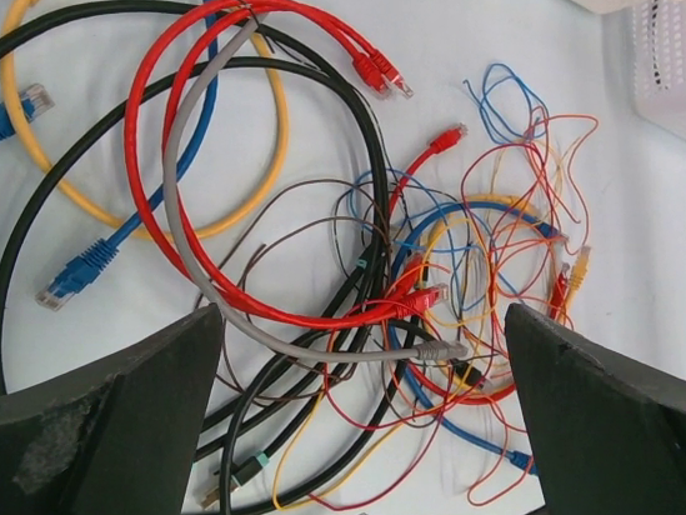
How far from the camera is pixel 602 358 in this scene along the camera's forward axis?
0.096m

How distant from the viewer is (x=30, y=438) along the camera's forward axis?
0.219 feet

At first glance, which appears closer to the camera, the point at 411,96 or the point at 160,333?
the point at 160,333

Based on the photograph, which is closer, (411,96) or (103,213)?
(103,213)

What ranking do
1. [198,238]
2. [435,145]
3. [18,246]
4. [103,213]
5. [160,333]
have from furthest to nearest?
1. [435,145]
2. [198,238]
3. [103,213]
4. [18,246]
5. [160,333]

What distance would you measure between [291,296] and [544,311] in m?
0.266

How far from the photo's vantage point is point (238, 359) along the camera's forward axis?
0.299 m

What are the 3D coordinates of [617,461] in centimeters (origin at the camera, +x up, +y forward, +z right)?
(-3.5, 8.1, 4.7)

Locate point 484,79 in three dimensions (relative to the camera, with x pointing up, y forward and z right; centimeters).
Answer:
(16.2, 43.8, 12.9)

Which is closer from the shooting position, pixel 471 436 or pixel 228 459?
pixel 228 459

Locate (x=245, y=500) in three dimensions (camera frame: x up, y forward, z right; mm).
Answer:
(-147, 298, -59)

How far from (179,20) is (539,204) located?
35.2 cm

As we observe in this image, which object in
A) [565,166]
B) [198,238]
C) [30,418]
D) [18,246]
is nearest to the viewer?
[30,418]

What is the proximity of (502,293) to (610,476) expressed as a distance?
356mm

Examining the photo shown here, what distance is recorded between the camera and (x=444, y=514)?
377mm

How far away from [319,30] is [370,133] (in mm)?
86

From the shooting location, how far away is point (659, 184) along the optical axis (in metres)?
0.598

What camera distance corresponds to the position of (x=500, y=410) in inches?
16.22

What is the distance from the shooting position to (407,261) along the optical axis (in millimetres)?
353

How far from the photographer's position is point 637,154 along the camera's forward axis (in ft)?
1.886

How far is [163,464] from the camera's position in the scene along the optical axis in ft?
0.354

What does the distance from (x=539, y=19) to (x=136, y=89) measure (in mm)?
419
